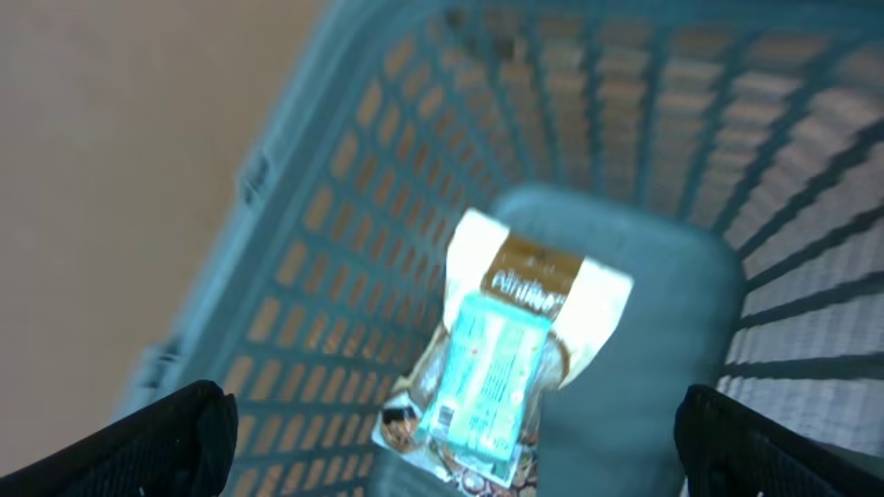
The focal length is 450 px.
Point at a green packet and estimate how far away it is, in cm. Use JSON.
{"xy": [474, 416], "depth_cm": 35.0}
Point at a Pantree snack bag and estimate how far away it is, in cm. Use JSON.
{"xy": [535, 298], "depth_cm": 37.9}
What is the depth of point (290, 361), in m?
0.280
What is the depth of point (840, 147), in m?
0.194
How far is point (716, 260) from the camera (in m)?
0.359
